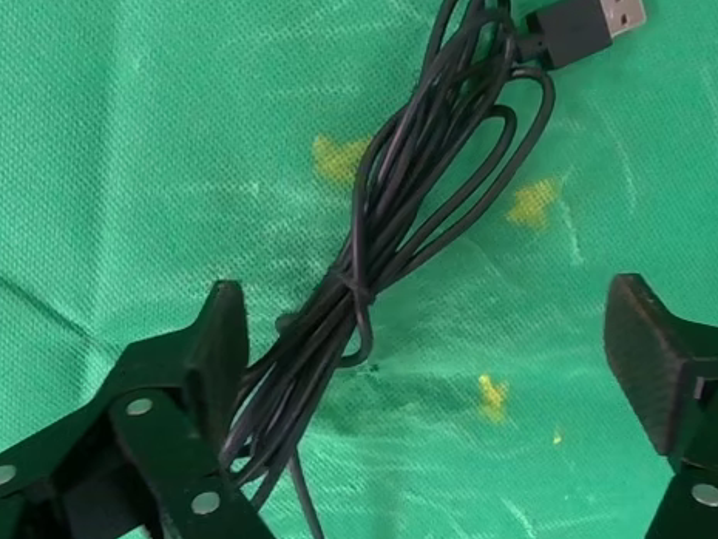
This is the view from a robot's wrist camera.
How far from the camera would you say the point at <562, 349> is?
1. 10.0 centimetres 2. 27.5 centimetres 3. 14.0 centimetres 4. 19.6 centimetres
4. 19.6 centimetres
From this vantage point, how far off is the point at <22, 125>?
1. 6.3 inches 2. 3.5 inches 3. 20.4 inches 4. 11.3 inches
1. 6.3 inches
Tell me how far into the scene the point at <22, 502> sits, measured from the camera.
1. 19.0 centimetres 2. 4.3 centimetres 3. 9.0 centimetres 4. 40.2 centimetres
3. 9.0 centimetres
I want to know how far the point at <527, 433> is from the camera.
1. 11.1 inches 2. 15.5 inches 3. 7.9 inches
3. 7.9 inches
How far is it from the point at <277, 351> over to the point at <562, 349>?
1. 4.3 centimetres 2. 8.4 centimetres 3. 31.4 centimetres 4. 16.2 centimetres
2. 8.4 centimetres
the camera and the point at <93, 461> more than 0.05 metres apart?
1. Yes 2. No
1. Yes
